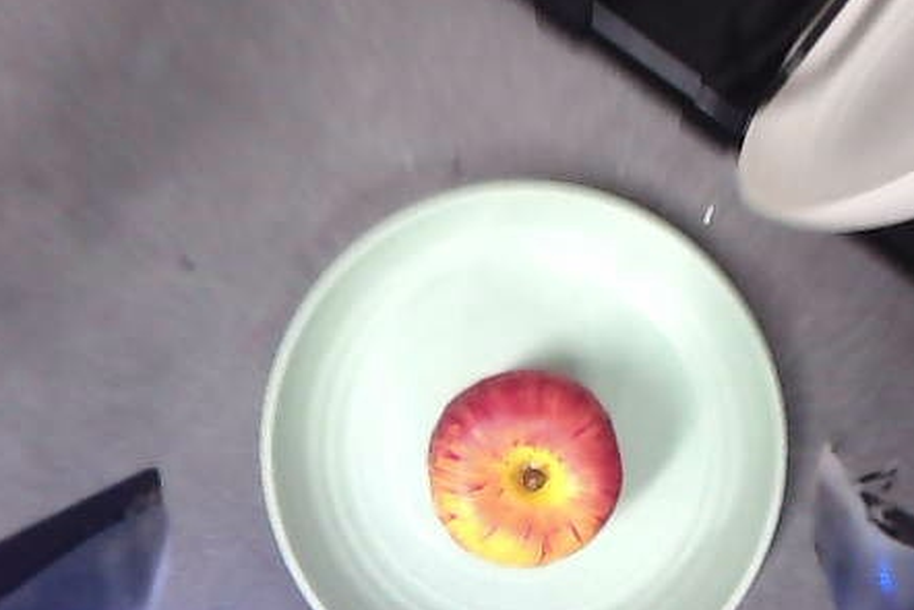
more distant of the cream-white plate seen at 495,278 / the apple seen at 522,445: The cream-white plate
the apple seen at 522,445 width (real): 6.5 cm
